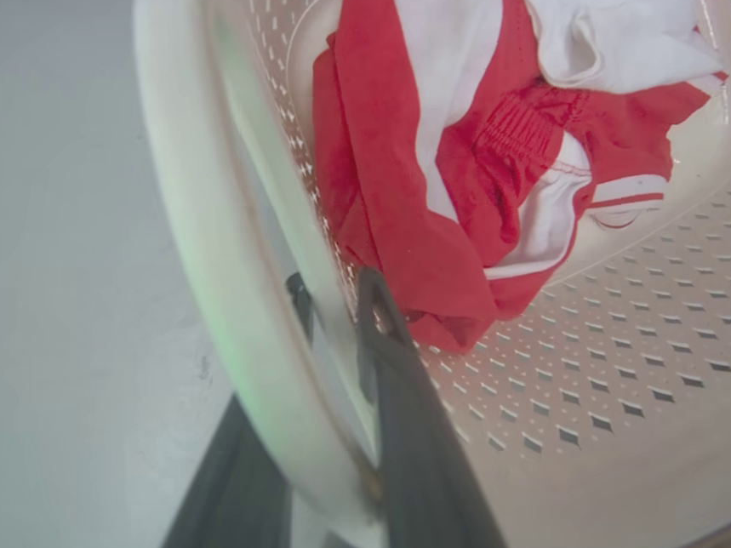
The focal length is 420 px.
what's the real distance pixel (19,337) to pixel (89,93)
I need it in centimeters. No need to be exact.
17 centimeters
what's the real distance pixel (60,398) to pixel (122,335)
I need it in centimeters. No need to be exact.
6 centimeters
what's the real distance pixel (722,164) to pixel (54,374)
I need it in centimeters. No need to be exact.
43 centimeters
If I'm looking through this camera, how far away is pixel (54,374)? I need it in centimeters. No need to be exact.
26 centimeters
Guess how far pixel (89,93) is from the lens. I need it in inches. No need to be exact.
9 inches
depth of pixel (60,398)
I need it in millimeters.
262 millimeters
